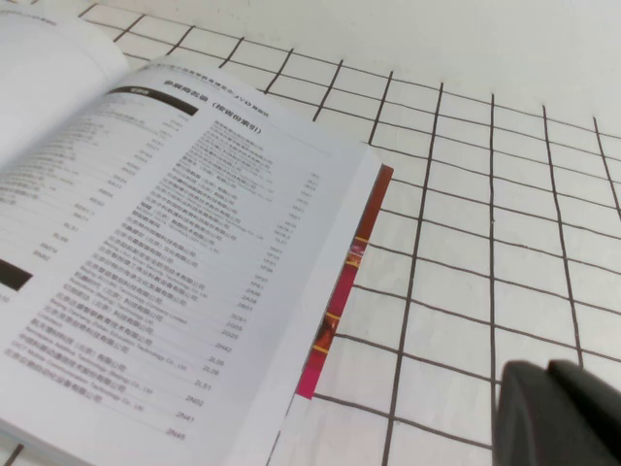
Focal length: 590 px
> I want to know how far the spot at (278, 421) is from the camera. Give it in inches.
9.8 inches
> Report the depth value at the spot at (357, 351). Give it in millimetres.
297 millimetres
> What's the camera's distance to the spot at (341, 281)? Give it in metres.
0.327 metres
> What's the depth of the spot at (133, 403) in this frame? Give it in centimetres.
24.7 centimetres
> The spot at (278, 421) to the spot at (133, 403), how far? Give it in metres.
0.061 metres
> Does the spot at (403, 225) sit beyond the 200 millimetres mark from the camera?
Yes
